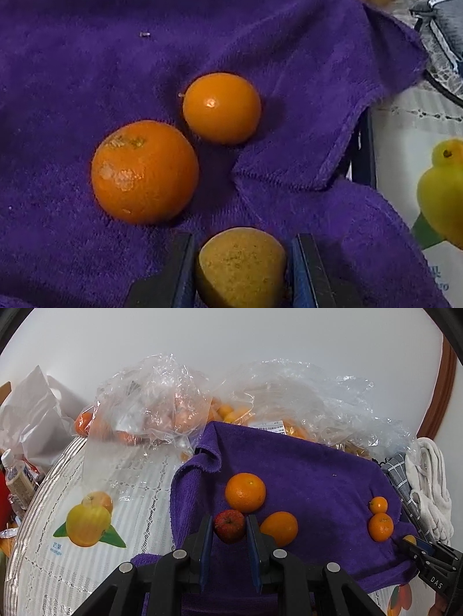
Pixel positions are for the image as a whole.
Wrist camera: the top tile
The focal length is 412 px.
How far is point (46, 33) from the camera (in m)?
0.24
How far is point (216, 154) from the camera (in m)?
0.18
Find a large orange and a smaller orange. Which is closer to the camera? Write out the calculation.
Large orange: at (143, 171), depth ≈ 14.0 cm
Smaller orange: at (221, 108), depth ≈ 16.6 cm
Compare the depths: 14.0 < 16.6
Closer to the camera: large orange
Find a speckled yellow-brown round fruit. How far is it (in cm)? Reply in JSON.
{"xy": [240, 274], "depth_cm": 10.1}
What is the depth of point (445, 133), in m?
0.19
